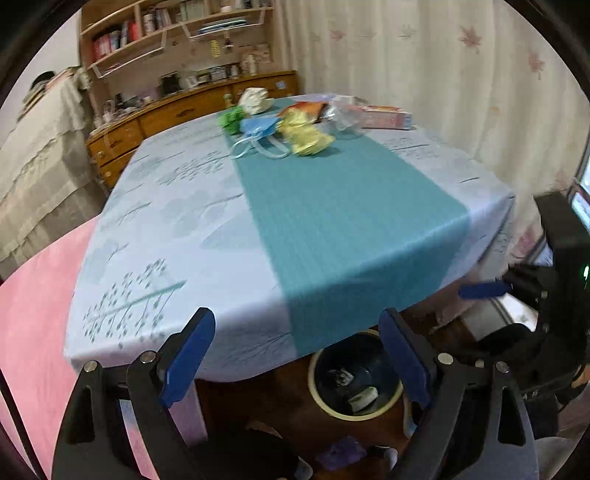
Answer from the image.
For this image, determine the depth of the point at (304, 277). [cm]
Answer: 16.6
For this image, determine the depth of the point at (242, 237). [cm]
Answer: 19.9
For this image, determine the depth of the point at (187, 174). [cm]
Answer: 30.0
For this image, determine the depth of the point at (314, 158). [cm]
Answer: 28.9
For this image, determine the depth of the point at (235, 424). [cm]
Answer: 55.5
